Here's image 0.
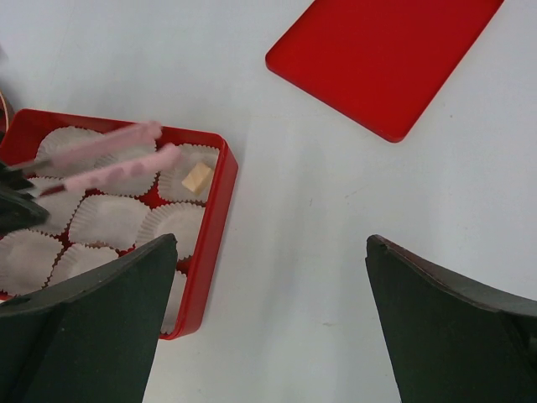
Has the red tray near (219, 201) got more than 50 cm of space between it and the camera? no
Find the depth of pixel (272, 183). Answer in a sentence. Seen from the camera, pixel (272, 183) lies at a depth of 37.2 cm.
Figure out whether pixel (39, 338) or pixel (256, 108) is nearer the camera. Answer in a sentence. Depth-wise, of pixel (256, 108) and pixel (39, 338), the nearer is pixel (39, 338).
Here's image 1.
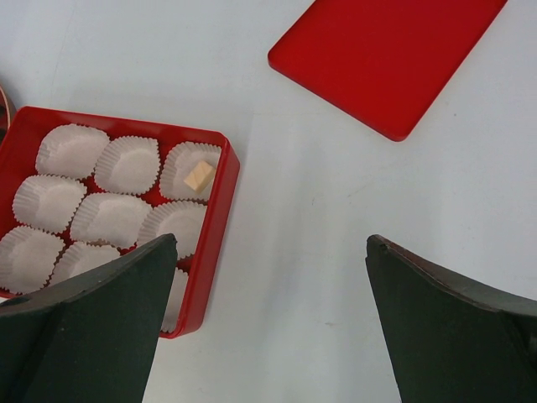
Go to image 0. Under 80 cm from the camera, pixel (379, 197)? yes
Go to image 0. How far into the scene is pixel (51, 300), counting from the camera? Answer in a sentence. Relative to the camera, pixel (51, 300) sits at a depth of 7.5 cm.
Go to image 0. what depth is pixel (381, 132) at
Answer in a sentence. From the look of it, pixel (381, 132) is 37.1 cm from the camera.
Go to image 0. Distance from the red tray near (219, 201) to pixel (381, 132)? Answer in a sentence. The segment joining pixel (381, 132) and the red tray near (219, 201) has a length of 19.6 cm.
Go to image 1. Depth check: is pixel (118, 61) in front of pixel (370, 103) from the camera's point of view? no
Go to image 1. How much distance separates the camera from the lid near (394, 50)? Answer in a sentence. The depth of the lid near (394, 50) is 39.7 cm.
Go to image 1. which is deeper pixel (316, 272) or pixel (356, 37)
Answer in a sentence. Of pixel (316, 272) and pixel (356, 37), the one sitting further away is pixel (356, 37).
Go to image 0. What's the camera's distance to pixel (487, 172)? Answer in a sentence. Relative to the camera, pixel (487, 172) sits at a depth of 34.9 cm.
